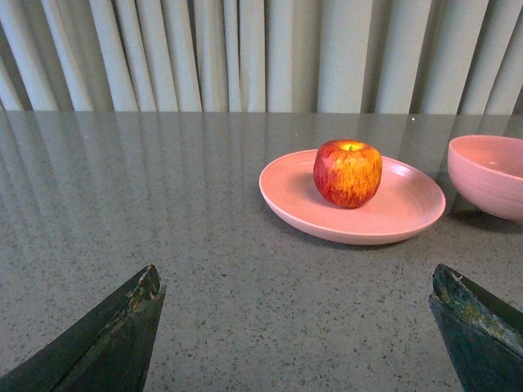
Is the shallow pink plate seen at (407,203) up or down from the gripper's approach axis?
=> Move down.
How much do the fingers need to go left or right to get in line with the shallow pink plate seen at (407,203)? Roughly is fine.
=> It's 15 centimeters right.
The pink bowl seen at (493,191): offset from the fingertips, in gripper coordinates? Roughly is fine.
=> Shift 20 centimeters right, 7 centimeters down and 18 centimeters forward.
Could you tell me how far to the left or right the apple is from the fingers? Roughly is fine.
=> Close to 8 centimeters right.
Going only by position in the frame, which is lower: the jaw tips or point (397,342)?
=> In the frame, point (397,342) appears lower than the jaw tips.
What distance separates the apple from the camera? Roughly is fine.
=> Approximately 32 centimeters.
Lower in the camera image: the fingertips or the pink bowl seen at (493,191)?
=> The fingertips are lower in the camera image.
